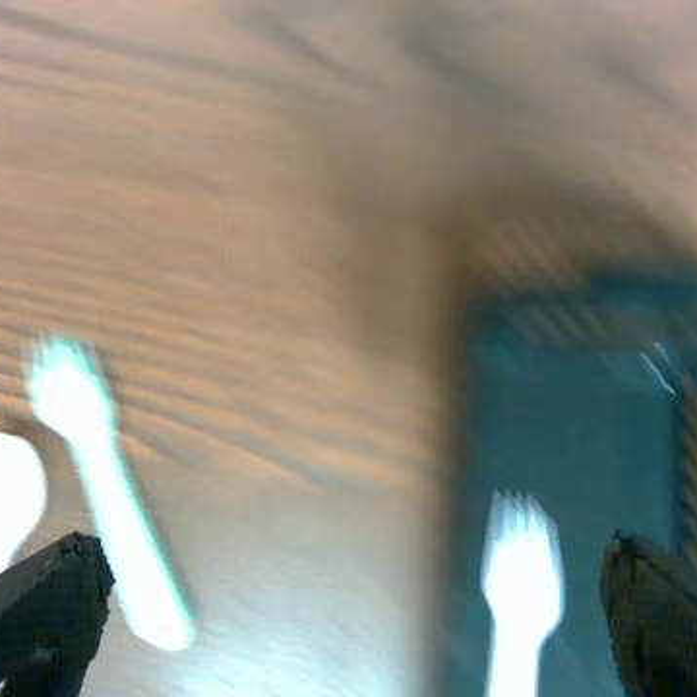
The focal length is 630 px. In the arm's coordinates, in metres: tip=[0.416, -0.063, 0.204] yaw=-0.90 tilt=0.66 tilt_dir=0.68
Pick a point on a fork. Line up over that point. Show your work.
Fork: at (521, 570)
Where the gripper would land: (347, 510)
Offset right in the picture ≈ 0.082 m
Offset up in the picture ≈ -0.027 m
Picture right, in the arm's axes = (cos(yaw), sin(yaw)) = (cos(-0.90), sin(-0.90)) = (0.622, -0.783)
Picture up, in the arm's axes = (-sin(yaw), cos(yaw)) = (0.783, 0.622)
Move = offset right * picture right + offset up * picture up = 0.082 * (0.622, -0.783) + (-0.027) * (0.783, 0.622) = (0.030, -0.081) m
New position = tip + move = (0.416, -0.063) + (0.030, -0.081) = (0.446, -0.144) m
Distance to move = sqrt(0.030^2 + (-0.081)^2) = 0.086 m
Already lined up (within 0.02 m)? 0.086 >= 0.02, so no
